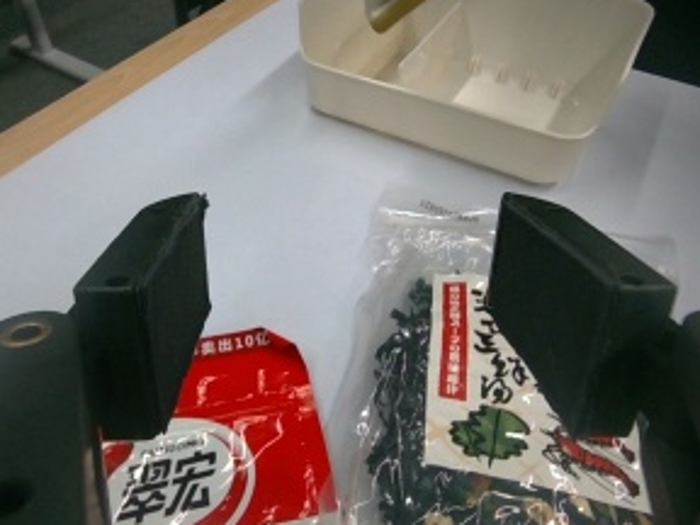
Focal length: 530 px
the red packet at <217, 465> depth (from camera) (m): 0.245
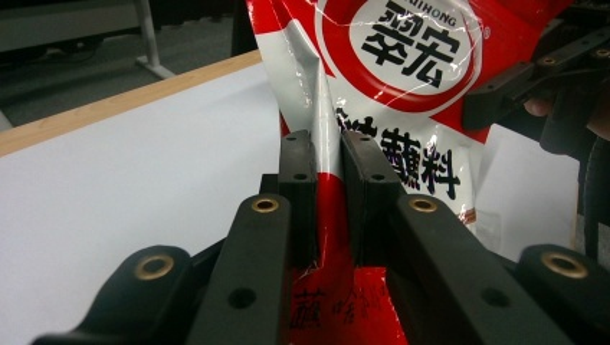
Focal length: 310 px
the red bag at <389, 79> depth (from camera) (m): 0.141
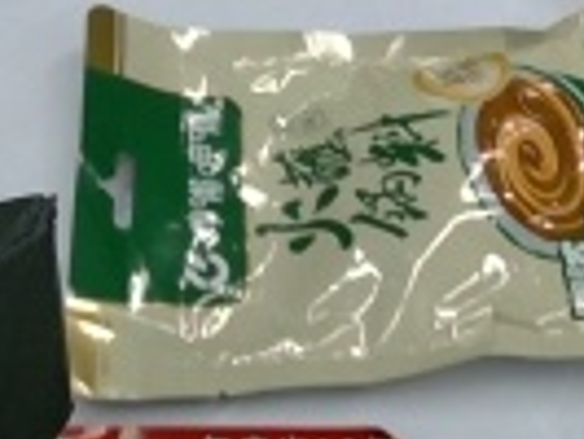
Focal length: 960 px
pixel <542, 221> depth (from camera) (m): 0.262
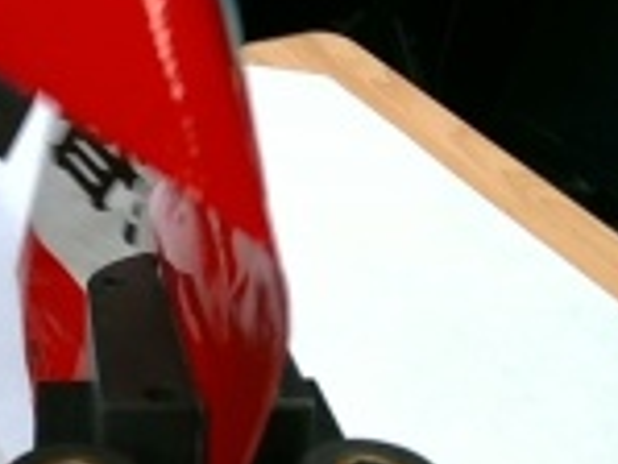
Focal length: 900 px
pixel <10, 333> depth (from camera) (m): 0.378
